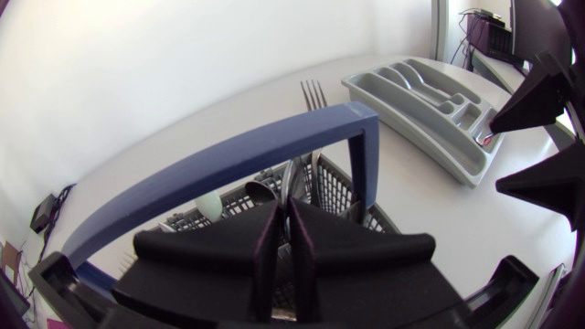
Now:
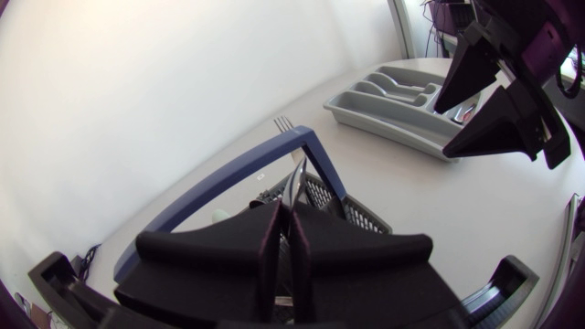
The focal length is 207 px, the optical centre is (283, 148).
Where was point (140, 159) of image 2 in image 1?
[129, 98]
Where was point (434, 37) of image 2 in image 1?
[463, 49]
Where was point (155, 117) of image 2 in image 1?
[155, 55]
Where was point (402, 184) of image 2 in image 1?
[412, 193]
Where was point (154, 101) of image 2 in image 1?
[156, 38]
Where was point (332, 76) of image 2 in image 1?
[353, 53]
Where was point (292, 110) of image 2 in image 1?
[304, 77]
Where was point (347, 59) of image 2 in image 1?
[373, 41]
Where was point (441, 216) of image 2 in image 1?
[443, 241]
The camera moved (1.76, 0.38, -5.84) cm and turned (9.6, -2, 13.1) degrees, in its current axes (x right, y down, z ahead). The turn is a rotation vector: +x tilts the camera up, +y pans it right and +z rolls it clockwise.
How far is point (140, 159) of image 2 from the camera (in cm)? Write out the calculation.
Match in image 1: (129, 98)
Lens distortion: too large to triangulate
Depth ≈ 57.4 cm
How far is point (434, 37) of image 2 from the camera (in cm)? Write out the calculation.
Match in image 1: (463, 49)
Lens distortion: too large to triangulate
Depth ≈ 91.7 cm
